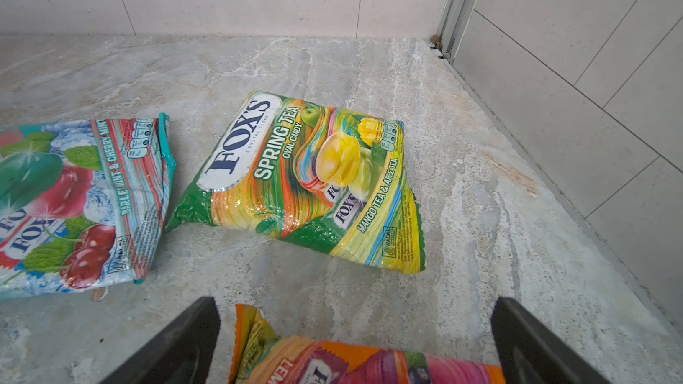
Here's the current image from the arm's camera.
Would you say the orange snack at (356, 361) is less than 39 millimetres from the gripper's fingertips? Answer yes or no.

No

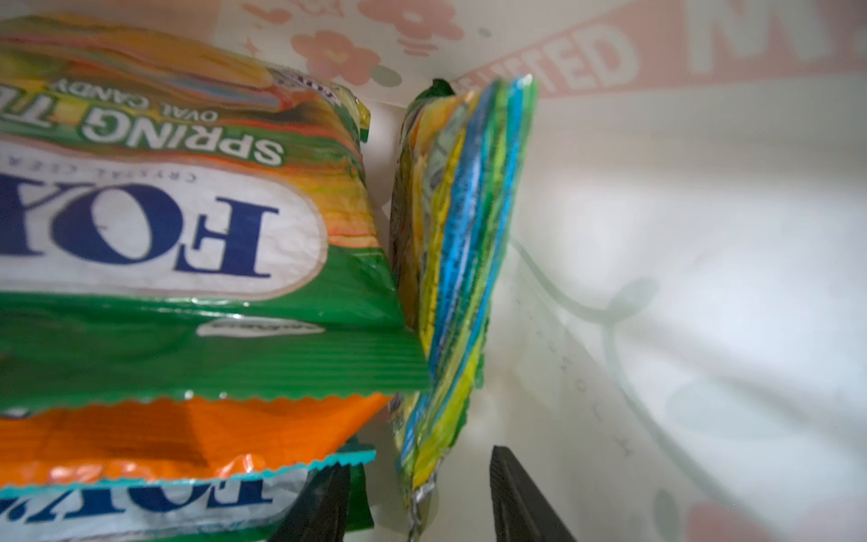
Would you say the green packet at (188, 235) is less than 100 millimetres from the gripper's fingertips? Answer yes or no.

Yes

